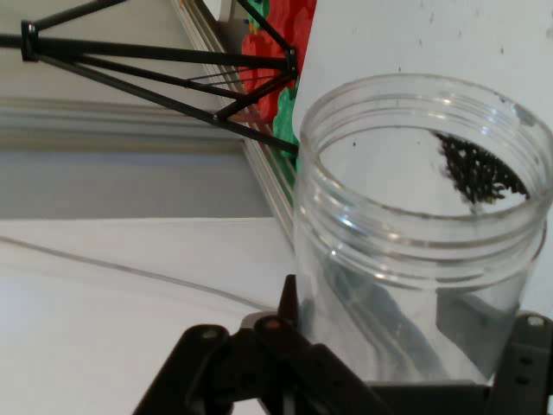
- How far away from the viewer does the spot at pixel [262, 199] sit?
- 100.1 cm
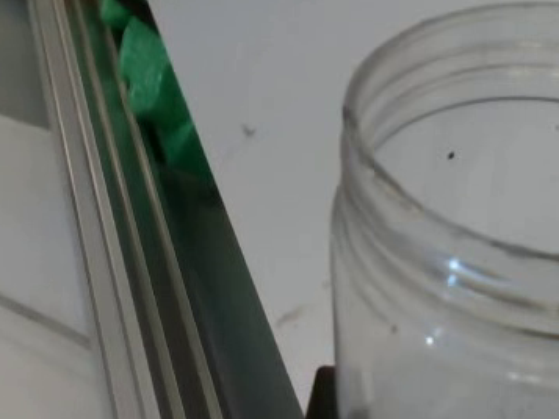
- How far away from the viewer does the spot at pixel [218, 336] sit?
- 70.9 cm
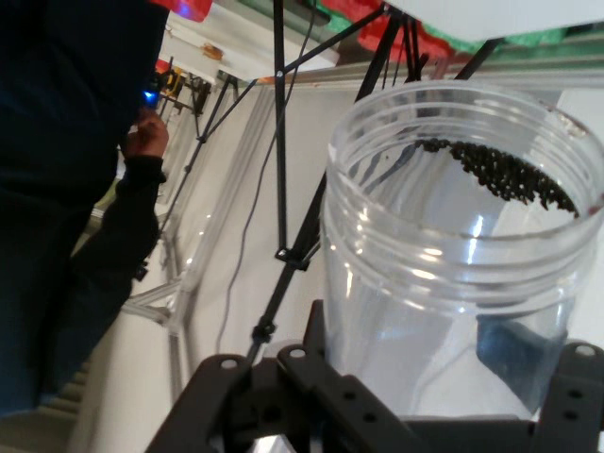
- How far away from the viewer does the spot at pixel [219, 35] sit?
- 166.8 cm
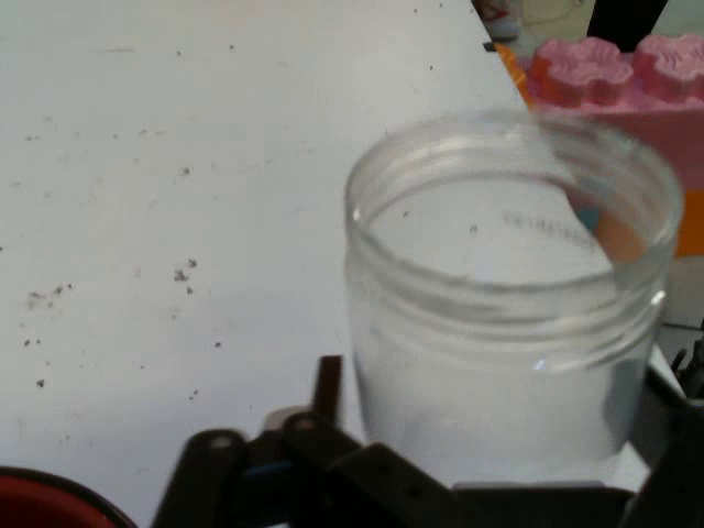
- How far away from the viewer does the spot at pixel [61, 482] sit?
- 22.4 cm
